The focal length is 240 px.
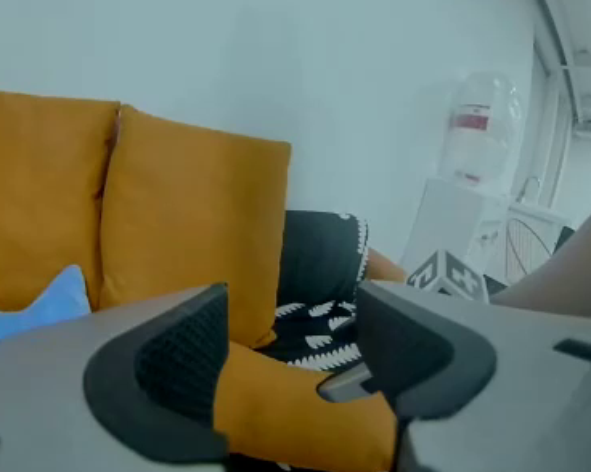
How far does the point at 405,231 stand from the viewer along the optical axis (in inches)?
39.89

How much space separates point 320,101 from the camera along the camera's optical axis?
59.0 cm

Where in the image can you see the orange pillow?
(289, 411)

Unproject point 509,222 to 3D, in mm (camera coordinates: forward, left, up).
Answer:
(922, -975, 4)

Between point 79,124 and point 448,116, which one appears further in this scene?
point 448,116

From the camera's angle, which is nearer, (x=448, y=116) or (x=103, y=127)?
(x=103, y=127)

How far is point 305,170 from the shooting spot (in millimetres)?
664

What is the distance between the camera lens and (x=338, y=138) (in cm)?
66.6

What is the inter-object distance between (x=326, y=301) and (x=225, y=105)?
2.039 ft

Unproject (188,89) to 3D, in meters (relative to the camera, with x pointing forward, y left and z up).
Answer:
(0.440, 0.240, 0.312)

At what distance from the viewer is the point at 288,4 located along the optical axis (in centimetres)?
42.8

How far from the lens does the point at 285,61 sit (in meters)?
0.500

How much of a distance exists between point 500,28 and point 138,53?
1.814 meters

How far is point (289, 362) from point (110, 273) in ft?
1.349

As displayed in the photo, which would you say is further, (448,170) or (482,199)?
(448,170)

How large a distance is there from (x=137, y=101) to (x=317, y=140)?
1.529 feet

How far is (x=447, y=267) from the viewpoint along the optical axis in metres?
0.208

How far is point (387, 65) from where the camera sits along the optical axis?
62.7 centimetres
